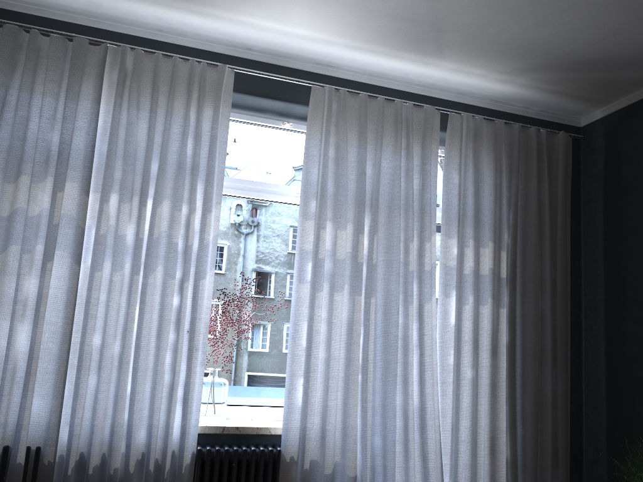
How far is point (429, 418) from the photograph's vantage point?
10.1 feet

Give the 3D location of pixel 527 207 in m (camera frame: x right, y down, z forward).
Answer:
(1.31, -0.27, 3.55)

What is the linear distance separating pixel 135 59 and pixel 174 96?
10.4 inches

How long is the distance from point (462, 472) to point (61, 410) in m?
2.14

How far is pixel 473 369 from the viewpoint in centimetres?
328

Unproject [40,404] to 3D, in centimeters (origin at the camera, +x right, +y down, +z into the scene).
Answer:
(-133, 73, 264)

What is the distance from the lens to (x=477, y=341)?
3.29 meters

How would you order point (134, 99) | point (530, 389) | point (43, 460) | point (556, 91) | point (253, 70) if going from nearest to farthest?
point (43, 460) < point (134, 99) < point (253, 70) < point (530, 389) < point (556, 91)

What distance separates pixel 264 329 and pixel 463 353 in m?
1.18

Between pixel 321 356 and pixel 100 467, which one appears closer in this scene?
pixel 100 467

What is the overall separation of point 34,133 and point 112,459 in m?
1.64

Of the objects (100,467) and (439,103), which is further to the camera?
(439,103)

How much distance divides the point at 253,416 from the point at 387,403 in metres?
0.79

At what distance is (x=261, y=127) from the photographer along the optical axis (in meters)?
3.51

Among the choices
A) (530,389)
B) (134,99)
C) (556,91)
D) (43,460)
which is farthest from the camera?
(556,91)

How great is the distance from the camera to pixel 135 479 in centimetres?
267

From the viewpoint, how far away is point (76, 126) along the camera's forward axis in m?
2.85

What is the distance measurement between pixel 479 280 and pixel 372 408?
1.00 m

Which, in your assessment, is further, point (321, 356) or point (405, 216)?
point (405, 216)

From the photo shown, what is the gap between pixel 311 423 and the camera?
2922 millimetres

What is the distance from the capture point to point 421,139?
340 centimetres

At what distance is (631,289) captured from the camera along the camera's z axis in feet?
11.2

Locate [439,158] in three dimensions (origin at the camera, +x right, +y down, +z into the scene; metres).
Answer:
(0.82, -0.63, 3.86)
